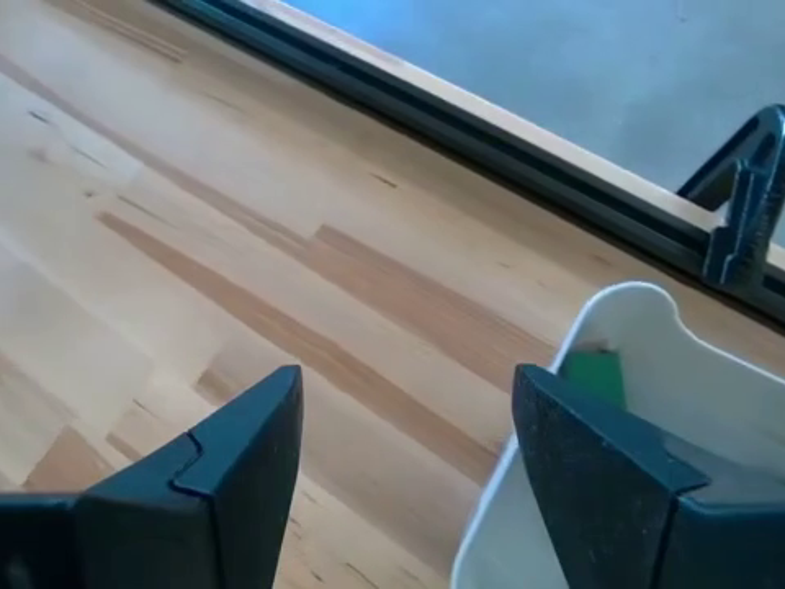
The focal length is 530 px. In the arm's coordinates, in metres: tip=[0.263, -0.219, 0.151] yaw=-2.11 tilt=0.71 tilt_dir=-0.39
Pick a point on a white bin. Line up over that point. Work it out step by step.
White bin: pixel (743, 414)
Going straight down, the gripper lands at: (426, 444)
Gap right in the picture ≈ 0.140 m
Gap up in the picture ≈ 0.011 m
Picture right, in the arm's axes = (cos(yaw), sin(yaw)) = (cos(-2.11), sin(-2.11)) = (-0.513, -0.858)
Picture up, in the arm's axes = (-sin(yaw), cos(yaw)) = (0.858, -0.513)
Move = gap right × picture right + gap up × picture up = 0.140 × (-0.513, -0.858) + 0.011 × (0.858, -0.513) = (-0.062, -0.126) m
New position = tip + move = (0.263, -0.219) + (-0.062, -0.126) = (0.201, -0.345) m
Length of the move = √((-0.062)² + (-0.126)²) = 0.140 m
Already lined up (within 0.02 m)? 0.140 ≥ 0.02, so no
